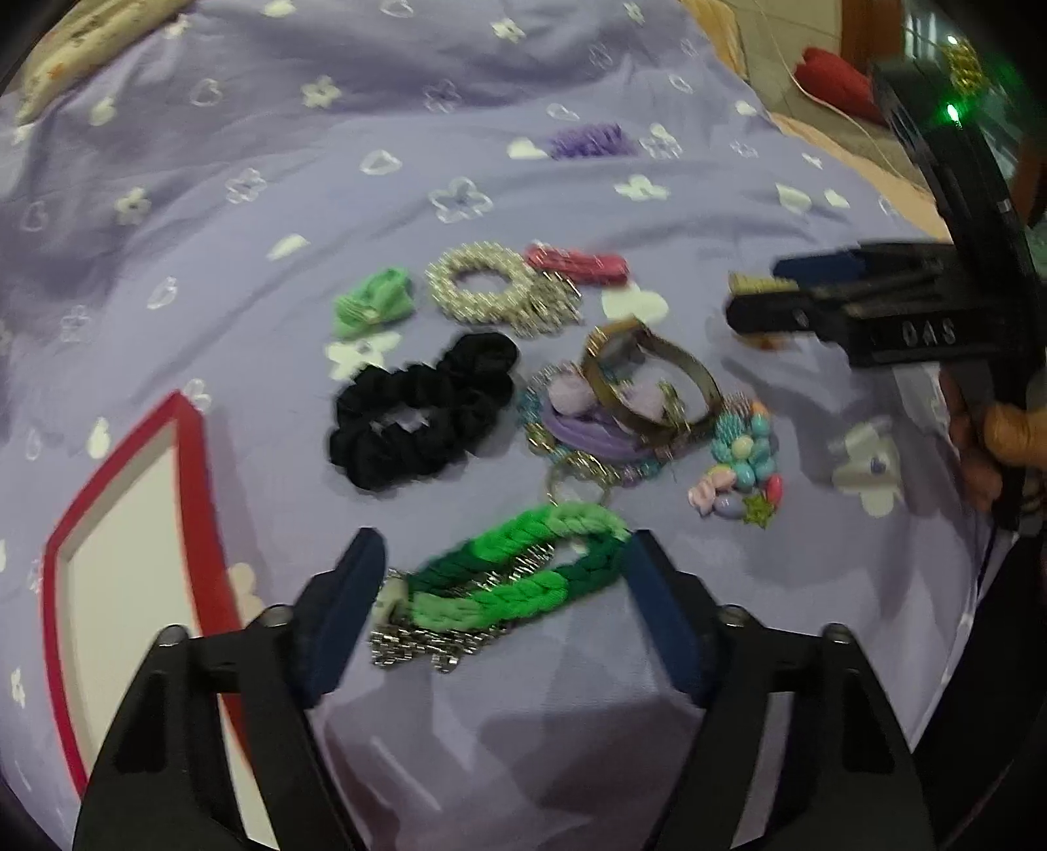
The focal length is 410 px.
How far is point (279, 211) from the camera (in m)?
0.292
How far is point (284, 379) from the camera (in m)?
0.203
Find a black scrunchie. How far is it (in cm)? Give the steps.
Pixel: (463, 394)
Edge pixels: (328, 444), (512, 383)
Size in the image = sqrt((512 - 328)**2 + (444 - 383)**2) = 194 px
Actual size ~ 8.1 cm
Depth = focal length * actual size / size in the image = 410 * 8.1 / 194 = 17.1 cm
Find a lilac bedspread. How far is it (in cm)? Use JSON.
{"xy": [190, 208], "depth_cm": 27.7}
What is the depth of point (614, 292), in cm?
20.9
